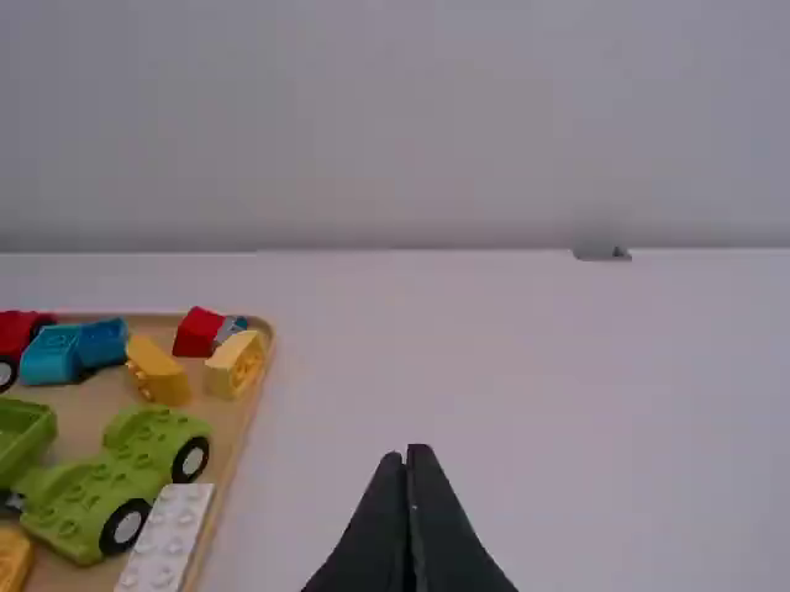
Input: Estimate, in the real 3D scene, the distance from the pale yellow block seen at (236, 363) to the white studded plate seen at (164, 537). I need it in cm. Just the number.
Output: 12.5
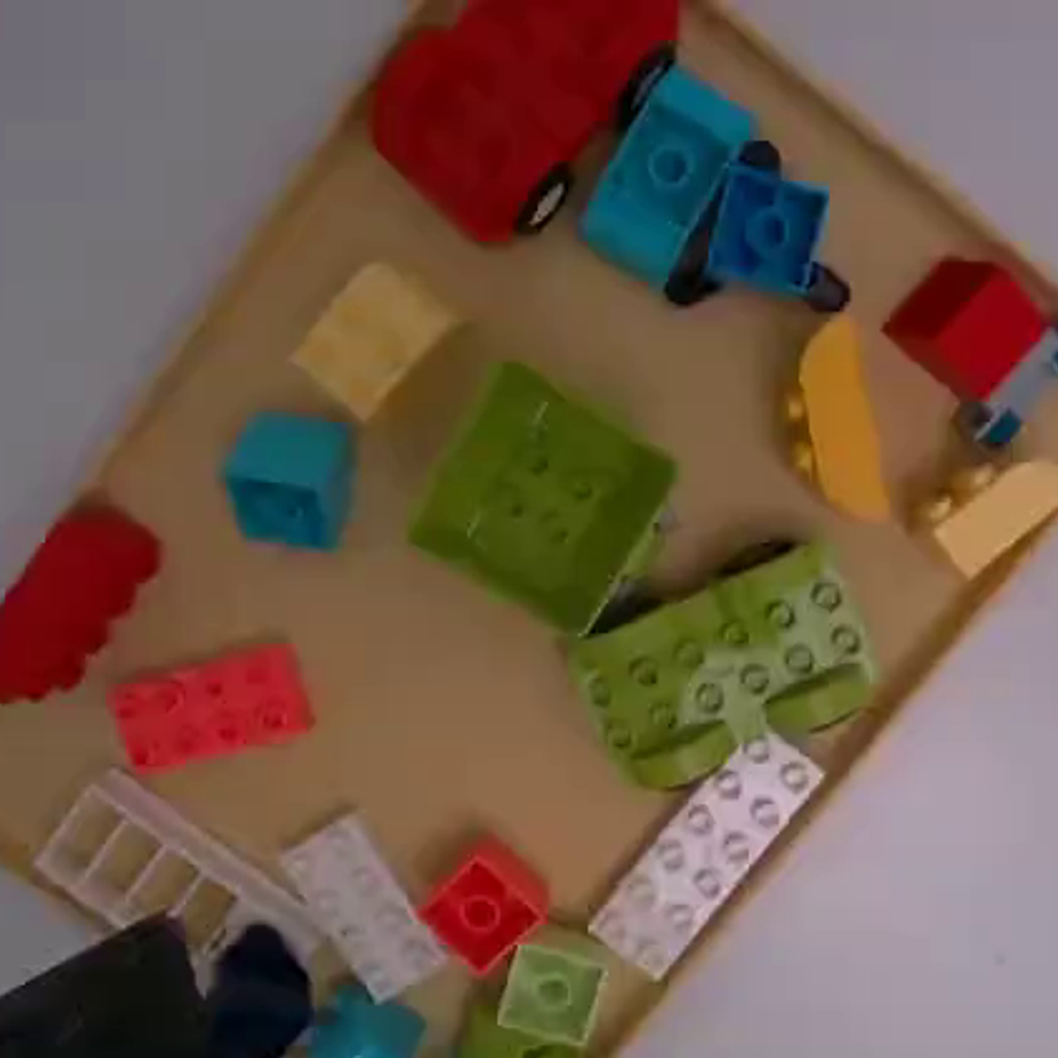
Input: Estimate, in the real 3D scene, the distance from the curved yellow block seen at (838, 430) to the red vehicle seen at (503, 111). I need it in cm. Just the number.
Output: 14.0
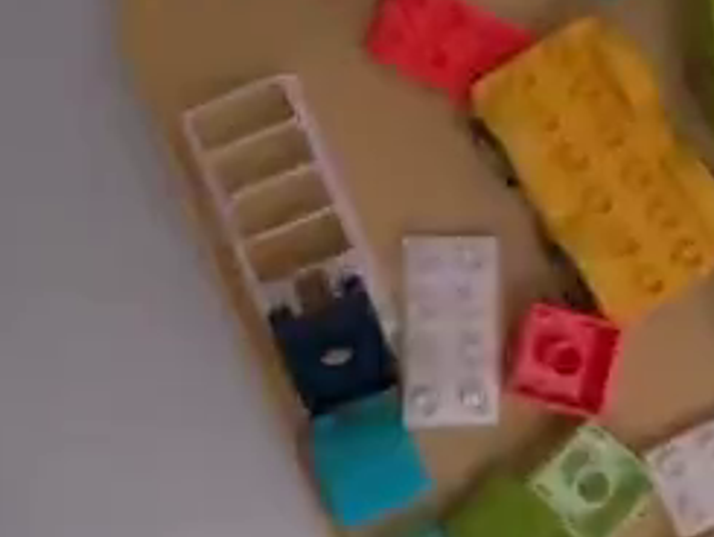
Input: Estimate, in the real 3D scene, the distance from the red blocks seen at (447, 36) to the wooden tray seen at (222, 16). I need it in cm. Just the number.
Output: 8.0
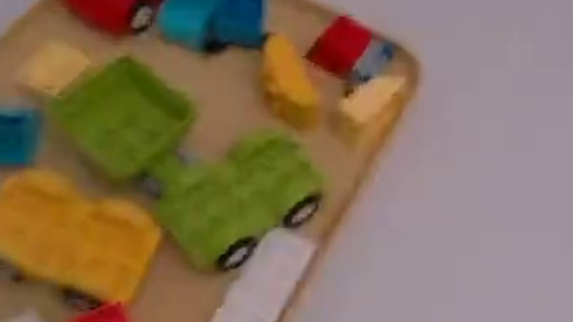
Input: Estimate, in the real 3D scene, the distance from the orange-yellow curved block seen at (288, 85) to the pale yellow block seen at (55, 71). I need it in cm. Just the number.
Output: 15.1
